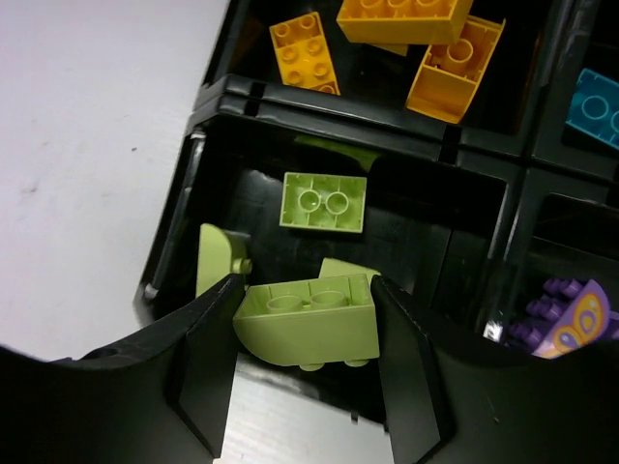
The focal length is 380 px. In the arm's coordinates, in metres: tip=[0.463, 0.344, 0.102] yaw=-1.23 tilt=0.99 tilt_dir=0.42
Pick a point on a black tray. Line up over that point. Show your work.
Black tray: pixel (437, 217)
Spot straight below the gripper: (306, 283)
Offset right in the picture ≈ 0.068 m
Offset up in the picture ≈ 0.039 m
Picture right, in the arm's axes = (cos(yaw), sin(yaw)) = (cos(-1.23), sin(-1.23)) = (0.334, -0.942)
Picture up, in the arm's axes = (-sin(yaw), cos(yaw)) = (0.942, 0.334)
Move = offset right × picture right + offset up × picture up = 0.068 × (0.334, -0.942) + 0.039 × (0.942, 0.334) = (0.059, -0.051) m
New position = tip + move = (0.463, 0.344) + (0.059, -0.051) = (0.522, 0.293) m
Distance to move = √(0.059² + (-0.051)²) = 0.078 m
Lined up before the move (within 0.02 m)? 0.078 ≥ 0.02, so no
